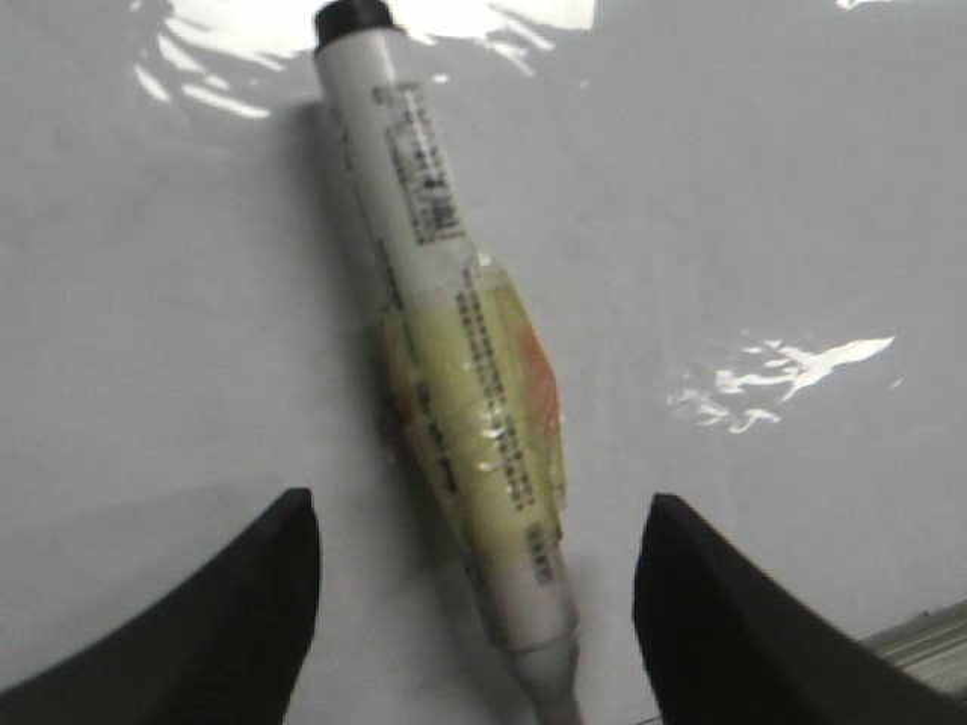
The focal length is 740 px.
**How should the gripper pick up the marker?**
Close the fingers gently on both sides of its barrel and lift straight up.

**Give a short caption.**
White marker lying between dark gripper fingers

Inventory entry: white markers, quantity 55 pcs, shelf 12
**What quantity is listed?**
55 pcs

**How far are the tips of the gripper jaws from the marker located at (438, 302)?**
It measures 1.5 in.

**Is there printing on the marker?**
Yes, dark printing

